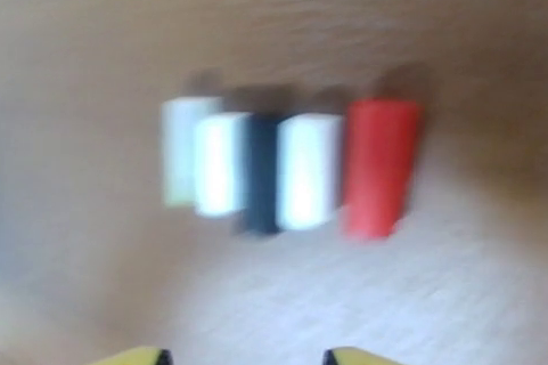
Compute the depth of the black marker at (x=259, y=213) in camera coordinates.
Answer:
15 cm
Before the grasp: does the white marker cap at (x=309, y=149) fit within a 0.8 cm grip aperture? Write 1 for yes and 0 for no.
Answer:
0
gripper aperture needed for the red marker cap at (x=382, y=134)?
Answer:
2 cm
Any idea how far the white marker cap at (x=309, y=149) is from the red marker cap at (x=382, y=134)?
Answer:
2 cm
